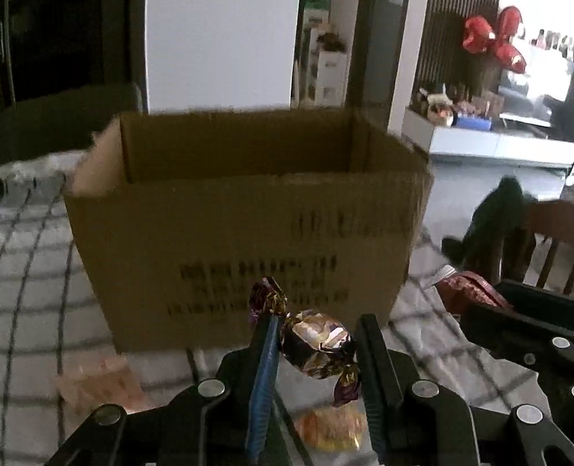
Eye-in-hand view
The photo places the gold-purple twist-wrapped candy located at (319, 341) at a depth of eleven centimetres.
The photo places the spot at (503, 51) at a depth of one hundred eighty-seven centimetres.
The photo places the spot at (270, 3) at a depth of one hundred fourteen centimetres.
